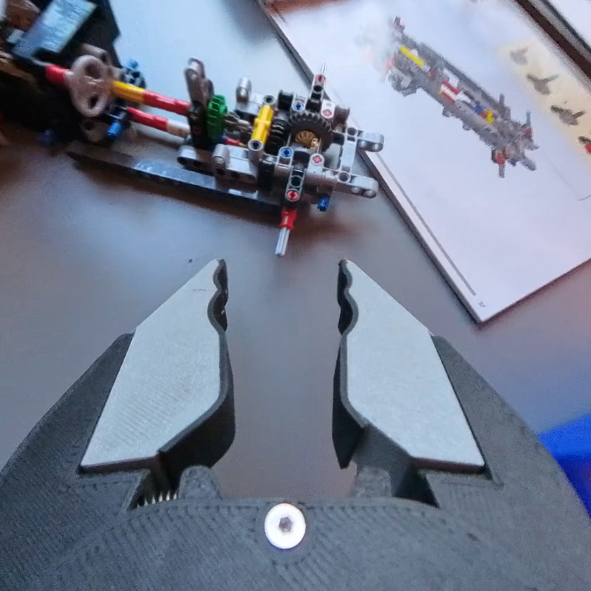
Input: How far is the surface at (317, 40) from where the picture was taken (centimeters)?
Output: ~23.6 centimeters
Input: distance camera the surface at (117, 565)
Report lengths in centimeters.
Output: ~4.5 centimeters
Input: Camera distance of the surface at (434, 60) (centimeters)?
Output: ~24.8 centimeters
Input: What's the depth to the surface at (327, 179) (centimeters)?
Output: ~17.0 centimeters
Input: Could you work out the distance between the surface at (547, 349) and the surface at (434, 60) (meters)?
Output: ~0.212 meters
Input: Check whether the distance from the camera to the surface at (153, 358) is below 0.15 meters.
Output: yes
